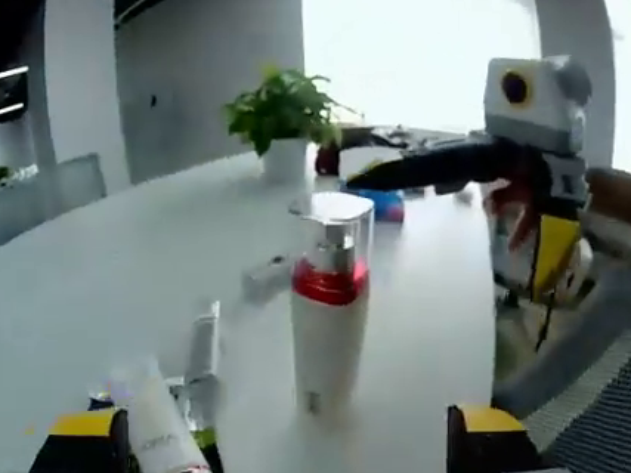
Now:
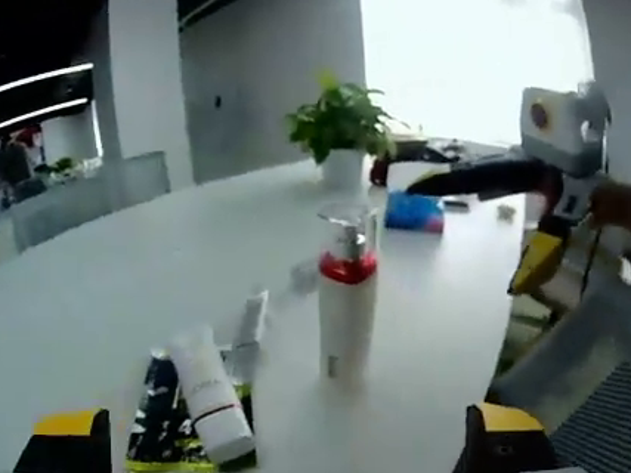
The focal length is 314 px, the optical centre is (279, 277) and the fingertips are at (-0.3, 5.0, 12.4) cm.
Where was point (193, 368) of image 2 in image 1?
[139, 413]
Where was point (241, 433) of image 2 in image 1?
out of view
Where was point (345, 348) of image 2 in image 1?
[328, 376]
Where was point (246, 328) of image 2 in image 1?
[198, 357]
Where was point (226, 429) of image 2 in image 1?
out of view
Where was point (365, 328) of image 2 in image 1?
[355, 349]
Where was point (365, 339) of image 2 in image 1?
[354, 361]
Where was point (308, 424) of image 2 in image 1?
out of view
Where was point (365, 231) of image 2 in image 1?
[355, 232]
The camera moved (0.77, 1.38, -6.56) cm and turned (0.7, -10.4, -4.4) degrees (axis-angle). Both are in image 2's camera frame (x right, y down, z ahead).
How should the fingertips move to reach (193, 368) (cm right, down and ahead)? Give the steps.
Same point in image 1: (139, 413)
Lens distortion: too large to triangulate
Depth by eye ~ 28.4 cm
Right of the camera ~ -8.2 cm
Down from the camera ~ 8.7 cm
From the fingertips = (right, down, depth) - fingertips = (-8.2, 8.7, 28.4) - (-0.3, 5.0, 12.4) = (-7.9, 3.7, 16.0) cm
Between the fingers? no
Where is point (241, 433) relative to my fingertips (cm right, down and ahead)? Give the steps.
Same point in image 1: out of view, so can't triangulate
Depth by eye ~ 21.1 cm
Right of the camera ~ -2.8 cm
Down from the camera ~ 11.6 cm
From the fingertips = (right, down, depth) - fingertips = (-2.8, 11.6, 21.1) - (-0.3, 5.0, 12.4) = (-2.5, 6.6, 8.7) cm
Between the fingers? no
